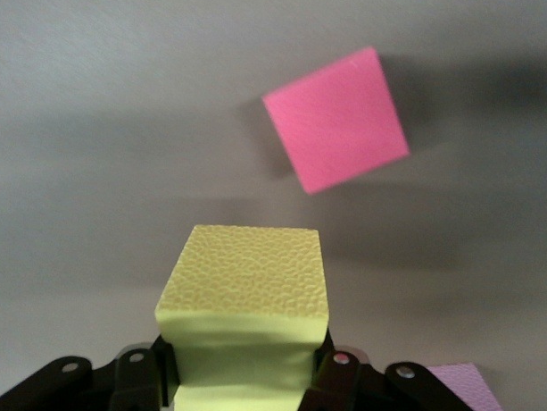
- What's the distance from my viewpoint to pixel 440,230?
- 26 centimeters.
- Depth to pixel 265,376, please.
- 12 centimeters.
- Could you estimate how far pixel 259,130 is from the camera?
- 24 centimeters.
- How far off is pixel 28,297 from whoever took this picture?
- 31 centimeters.
- Would pixel 269,30 be farther from the viewpoint than pixel 145,280? (yes/no)
- No.
- What is the depth value of pixel 392,243?
- 27 centimeters.
